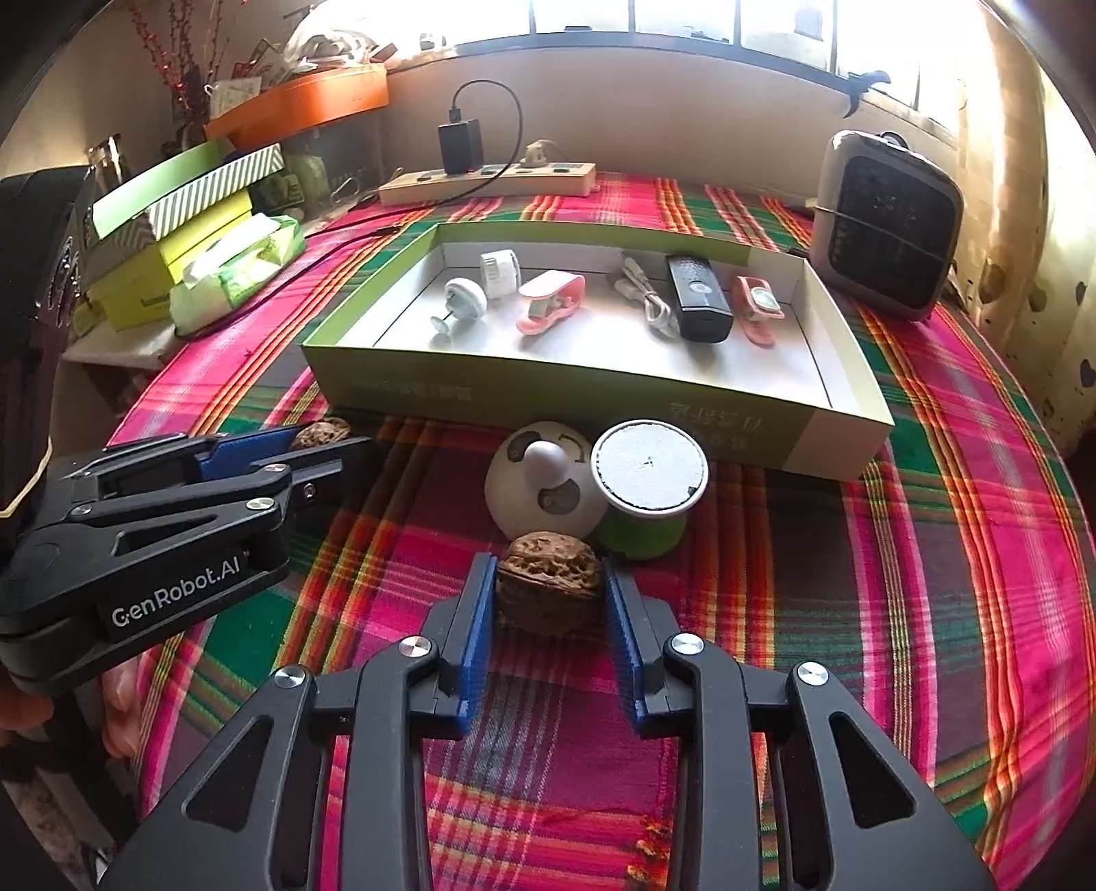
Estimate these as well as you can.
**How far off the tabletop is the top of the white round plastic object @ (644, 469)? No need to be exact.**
It reaches 3 cm.

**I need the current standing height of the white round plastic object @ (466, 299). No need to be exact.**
It's 3 cm tall.

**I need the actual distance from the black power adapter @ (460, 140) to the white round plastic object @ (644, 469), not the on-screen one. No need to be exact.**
Roughly 46 cm.

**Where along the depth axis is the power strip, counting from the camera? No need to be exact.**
37 cm, roughly.

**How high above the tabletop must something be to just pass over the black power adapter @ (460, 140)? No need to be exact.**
It reaches 9 cm.

